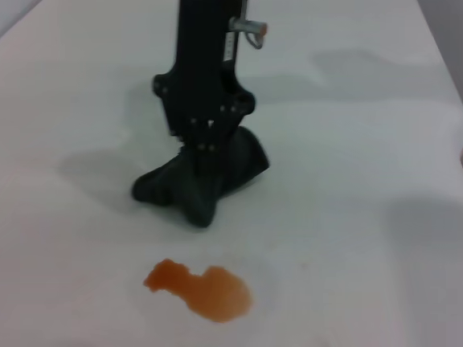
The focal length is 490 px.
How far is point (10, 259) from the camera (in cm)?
38.4
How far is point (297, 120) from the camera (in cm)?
52.4
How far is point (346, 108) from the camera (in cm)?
54.0
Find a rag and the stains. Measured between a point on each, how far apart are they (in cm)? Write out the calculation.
Rag: at (202, 173), depth ≈ 39.9 cm
Stains: at (202, 287), depth ≈ 35.9 cm
Offset in the image plane ≈ 8.2 cm
Depth offset = 39.9 - 35.9 = 4.0 cm
Straight-line distance = sqrt(offset in the image plane^2 + depth offset^2) = sqrt(8.2^2 + 4.0^2) = 9.1 cm
